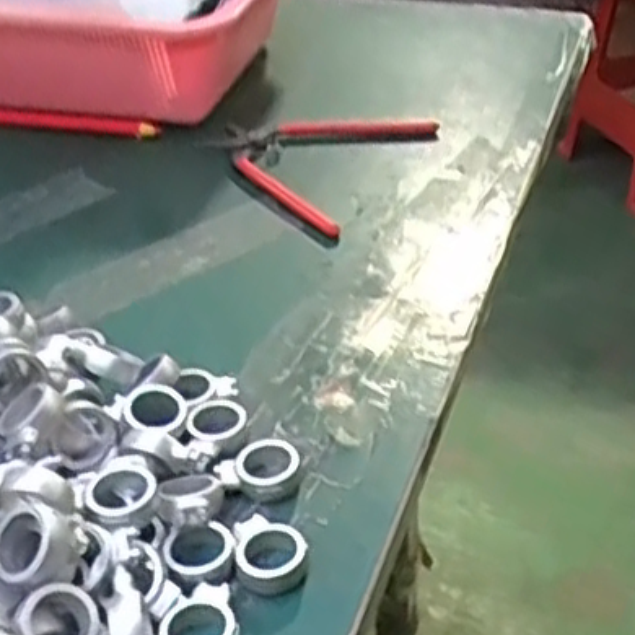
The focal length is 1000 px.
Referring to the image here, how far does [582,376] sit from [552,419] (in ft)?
0.568

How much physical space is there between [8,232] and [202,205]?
0.107 meters

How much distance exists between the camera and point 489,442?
1380 mm

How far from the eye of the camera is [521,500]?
1.326 m

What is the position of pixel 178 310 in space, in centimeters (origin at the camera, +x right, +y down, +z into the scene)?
(-6.8, -0.3, 50.0)

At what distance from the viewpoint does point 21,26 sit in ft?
2.087

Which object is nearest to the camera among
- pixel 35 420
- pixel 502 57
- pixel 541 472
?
pixel 35 420

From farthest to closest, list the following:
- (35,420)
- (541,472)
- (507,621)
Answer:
(541,472)
(507,621)
(35,420)

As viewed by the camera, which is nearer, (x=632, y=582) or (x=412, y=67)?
(x=412, y=67)

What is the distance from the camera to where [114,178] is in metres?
0.618

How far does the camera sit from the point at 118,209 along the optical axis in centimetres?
59.2

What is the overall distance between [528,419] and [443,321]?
0.999 metres

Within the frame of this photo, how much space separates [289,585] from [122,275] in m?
0.222

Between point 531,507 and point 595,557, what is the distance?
0.350 feet

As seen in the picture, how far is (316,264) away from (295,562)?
0.204 metres

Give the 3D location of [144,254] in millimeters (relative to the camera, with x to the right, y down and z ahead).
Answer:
(-92, -33, 544)

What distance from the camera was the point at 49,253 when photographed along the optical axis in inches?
21.68

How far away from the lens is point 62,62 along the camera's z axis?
25.48 inches

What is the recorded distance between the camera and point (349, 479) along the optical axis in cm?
40.3

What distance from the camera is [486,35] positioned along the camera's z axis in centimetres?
76.9

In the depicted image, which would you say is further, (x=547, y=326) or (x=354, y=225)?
(x=547, y=326)

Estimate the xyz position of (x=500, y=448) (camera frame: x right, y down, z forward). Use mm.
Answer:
(255, 182, 1379)

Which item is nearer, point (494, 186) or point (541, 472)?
point (494, 186)
